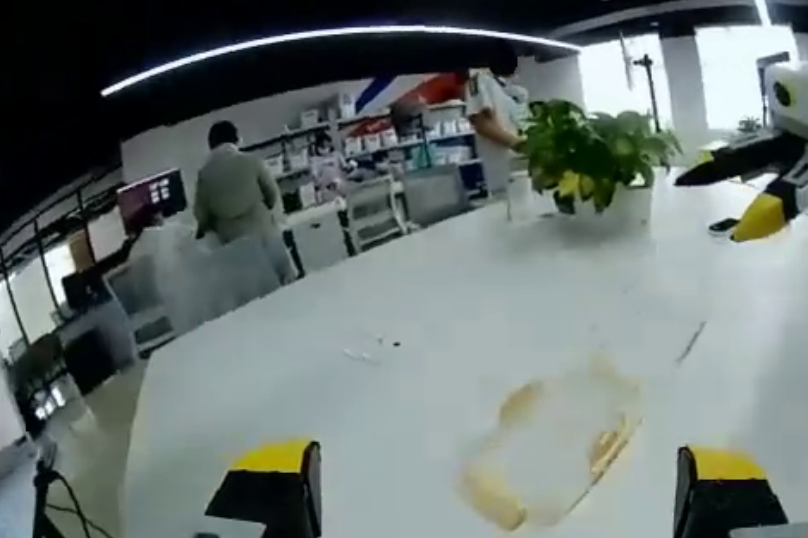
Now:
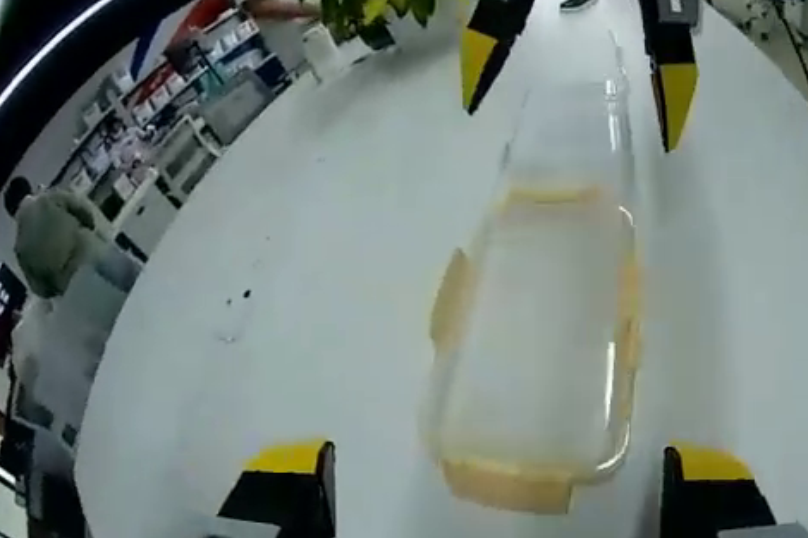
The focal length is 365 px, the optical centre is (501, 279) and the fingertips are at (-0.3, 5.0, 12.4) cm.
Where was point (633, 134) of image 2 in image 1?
[689, 355]
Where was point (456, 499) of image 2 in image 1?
[472, 511]
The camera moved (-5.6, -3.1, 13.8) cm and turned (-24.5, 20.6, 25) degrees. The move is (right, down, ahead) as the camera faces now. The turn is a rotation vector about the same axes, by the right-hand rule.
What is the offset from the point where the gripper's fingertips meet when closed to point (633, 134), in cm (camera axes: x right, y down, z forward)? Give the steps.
Match in image 1: (689, 355)
Lens distortion: too large to triangulate
Depth by eye: about 28.5 cm
Right of the camera: about 11.6 cm
Down from the camera: about -12.6 cm
From the fingertips = (right, down, depth) - fingertips = (11.6, -12.6, 28.5) - (-0.3, 5.0, 12.4) = (11.9, -17.6, 16.1) cm
Between the fingers? no
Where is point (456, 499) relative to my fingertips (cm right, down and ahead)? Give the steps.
Match in image 1: (472, 511)
Lens distortion: significant, but it mostly cancels in the depth
Corrected for the turn = (472, 511) rotated by (24.5, -20.6, -25) degrees = (411, 357)
Shift in y = 357 - 499 = -142 px
Pixels from centre = 357 - 279 = 78 px
Depth = (focal length * move down - pixels from centre * move ahead) / shift = (365 * (-3.1) - 78 * 13.8) / (-142) = (-1131.5 - 1076.4) / (-142) = -2207.9 / (-142) = 15.5 cm
Right of the camera: about -2.2 cm
Down from the camera: about 10.8 cm
From the fingertips = (right, down, depth) - fingertips = (-2.2, 10.8, 15.5) - (-0.3, 5.0, 12.4) = (-1.9, 5.8, 3.1) cm
Between the fingers? no
